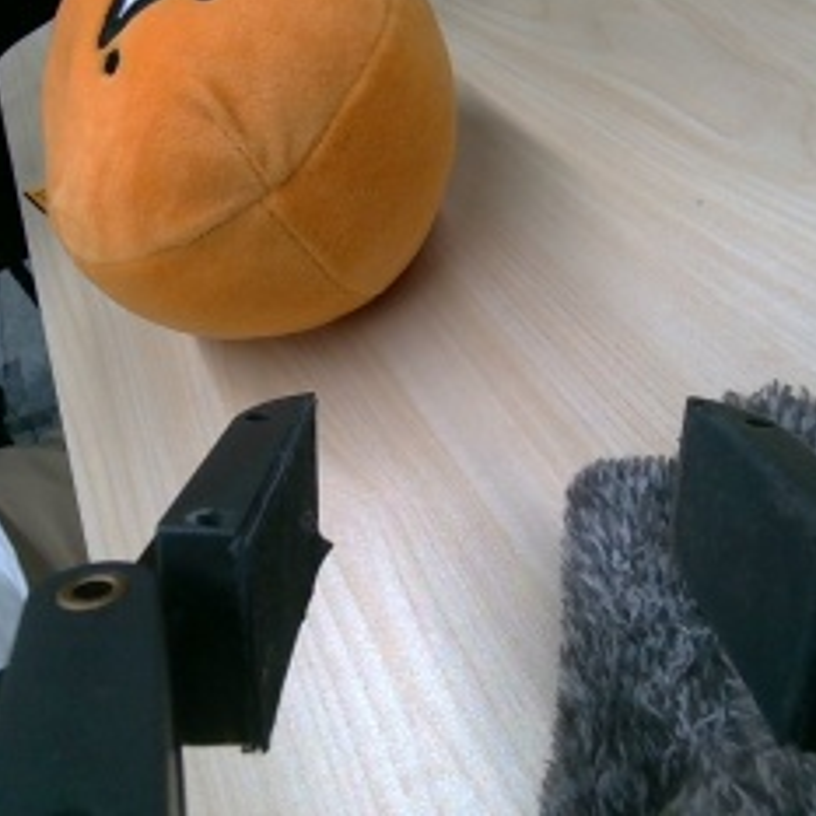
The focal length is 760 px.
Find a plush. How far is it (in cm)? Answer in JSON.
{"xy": [250, 89], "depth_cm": 16.9}
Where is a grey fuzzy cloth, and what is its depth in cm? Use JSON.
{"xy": [663, 744], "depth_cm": 12.4}
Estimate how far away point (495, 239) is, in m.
0.239
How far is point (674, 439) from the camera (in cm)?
17.8
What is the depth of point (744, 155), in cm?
22.2
